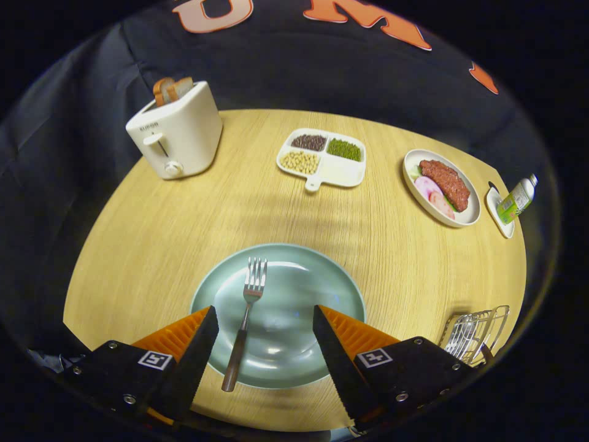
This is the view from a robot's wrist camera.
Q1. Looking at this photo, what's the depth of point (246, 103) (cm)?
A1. 61.5

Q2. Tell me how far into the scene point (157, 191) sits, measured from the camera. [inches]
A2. 13.6

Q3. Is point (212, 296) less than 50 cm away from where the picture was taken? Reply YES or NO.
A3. YES

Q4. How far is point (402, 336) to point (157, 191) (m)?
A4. 0.525

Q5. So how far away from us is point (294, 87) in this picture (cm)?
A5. 51.6

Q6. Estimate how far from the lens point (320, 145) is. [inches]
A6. 15.6

